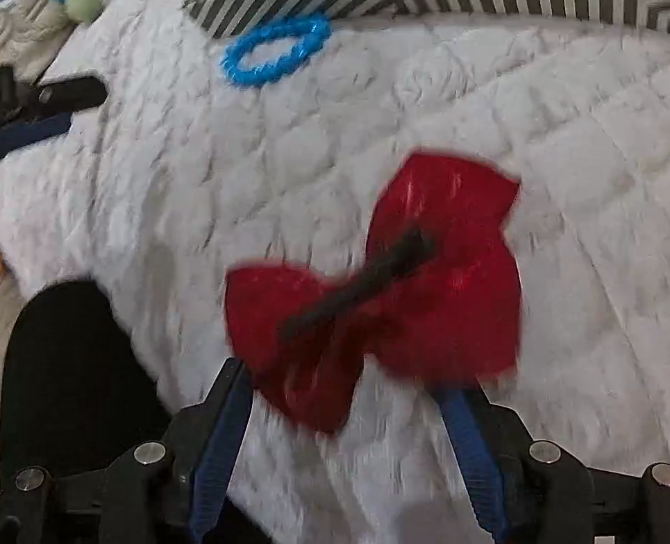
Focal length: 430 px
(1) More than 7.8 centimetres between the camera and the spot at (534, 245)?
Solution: yes
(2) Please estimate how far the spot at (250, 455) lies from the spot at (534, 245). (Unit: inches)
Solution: around 5.0 inches
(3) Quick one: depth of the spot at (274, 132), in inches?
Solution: around 7.6 inches
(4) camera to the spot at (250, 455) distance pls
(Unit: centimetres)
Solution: around 15.4 centimetres
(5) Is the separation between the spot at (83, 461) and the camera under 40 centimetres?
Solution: yes
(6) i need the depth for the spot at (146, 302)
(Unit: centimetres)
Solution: around 20.4 centimetres
